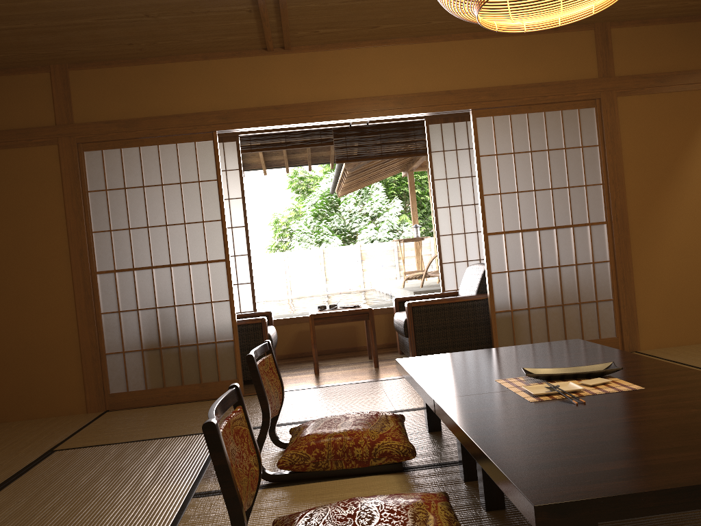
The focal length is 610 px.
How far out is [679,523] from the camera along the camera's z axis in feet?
6.00

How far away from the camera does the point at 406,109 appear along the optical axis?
4490 millimetres

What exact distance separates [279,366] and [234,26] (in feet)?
9.85

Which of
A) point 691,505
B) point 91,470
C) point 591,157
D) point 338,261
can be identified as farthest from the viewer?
point 338,261

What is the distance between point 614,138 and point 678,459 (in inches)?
147

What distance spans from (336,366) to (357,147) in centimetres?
229

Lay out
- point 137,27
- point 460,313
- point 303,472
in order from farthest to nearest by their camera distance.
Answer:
point 460,313 > point 137,27 > point 303,472

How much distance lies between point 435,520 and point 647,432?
0.61 metres

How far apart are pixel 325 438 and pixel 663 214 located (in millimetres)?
3445

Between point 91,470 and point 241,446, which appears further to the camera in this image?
point 91,470

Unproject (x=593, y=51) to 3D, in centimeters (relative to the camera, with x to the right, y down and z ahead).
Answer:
(183, -169, 458)

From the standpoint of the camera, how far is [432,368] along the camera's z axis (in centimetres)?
283

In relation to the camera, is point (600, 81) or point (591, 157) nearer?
point (600, 81)

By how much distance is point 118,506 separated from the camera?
2444 mm

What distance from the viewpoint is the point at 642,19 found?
4.60 metres

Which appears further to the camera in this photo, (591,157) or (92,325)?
(591,157)

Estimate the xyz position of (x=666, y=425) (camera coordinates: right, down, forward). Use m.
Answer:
(0.85, 0.41, 1.64)

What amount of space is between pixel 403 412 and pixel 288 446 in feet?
3.42

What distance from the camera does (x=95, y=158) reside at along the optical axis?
26.6ft

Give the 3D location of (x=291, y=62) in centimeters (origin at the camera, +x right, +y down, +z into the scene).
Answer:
(-43, -155, 444)

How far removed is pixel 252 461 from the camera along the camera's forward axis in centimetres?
179

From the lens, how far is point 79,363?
4362mm

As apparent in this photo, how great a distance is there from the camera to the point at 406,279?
8.32 meters
